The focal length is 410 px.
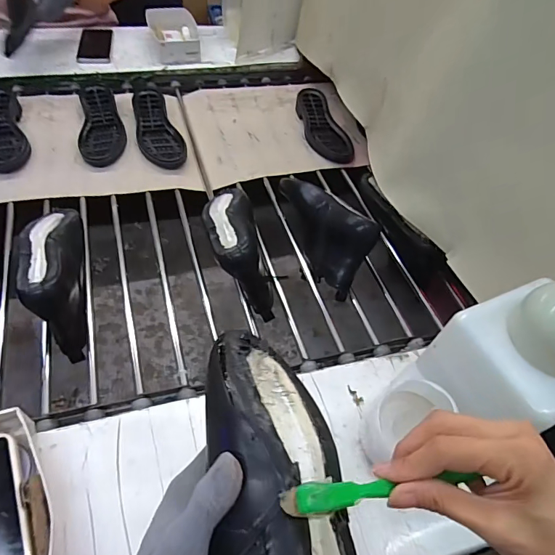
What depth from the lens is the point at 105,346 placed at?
0.764 m

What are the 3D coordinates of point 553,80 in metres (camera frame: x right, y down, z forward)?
(0.317, -0.227, 0.470)

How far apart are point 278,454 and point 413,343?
406 mm

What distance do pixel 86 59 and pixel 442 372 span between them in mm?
1098

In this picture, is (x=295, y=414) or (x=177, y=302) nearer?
(x=295, y=414)

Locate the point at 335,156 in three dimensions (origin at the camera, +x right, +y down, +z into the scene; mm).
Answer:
(127, -264, 889)

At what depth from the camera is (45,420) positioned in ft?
1.662

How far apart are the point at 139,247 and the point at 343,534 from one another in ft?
2.659

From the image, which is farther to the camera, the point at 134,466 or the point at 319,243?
the point at 319,243

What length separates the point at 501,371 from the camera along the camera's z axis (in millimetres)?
403

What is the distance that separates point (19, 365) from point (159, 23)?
922 mm

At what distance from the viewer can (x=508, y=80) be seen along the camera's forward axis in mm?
517

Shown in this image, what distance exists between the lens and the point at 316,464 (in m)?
0.266

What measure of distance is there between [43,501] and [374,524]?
1.108ft

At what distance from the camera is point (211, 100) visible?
1.013 metres

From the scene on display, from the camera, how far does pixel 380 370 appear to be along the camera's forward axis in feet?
1.837

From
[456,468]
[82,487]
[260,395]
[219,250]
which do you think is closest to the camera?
[456,468]

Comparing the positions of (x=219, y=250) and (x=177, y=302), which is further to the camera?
(x=177, y=302)

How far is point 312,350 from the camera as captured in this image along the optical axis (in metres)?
0.796

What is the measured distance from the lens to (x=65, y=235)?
0.632 meters

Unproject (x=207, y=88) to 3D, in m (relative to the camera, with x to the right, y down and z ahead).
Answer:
(-0.180, -0.485, 1.050)

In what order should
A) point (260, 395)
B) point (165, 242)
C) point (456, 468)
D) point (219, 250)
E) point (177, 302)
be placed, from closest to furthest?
point (456, 468)
point (260, 395)
point (219, 250)
point (177, 302)
point (165, 242)

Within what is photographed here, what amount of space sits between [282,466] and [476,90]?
0.548 m
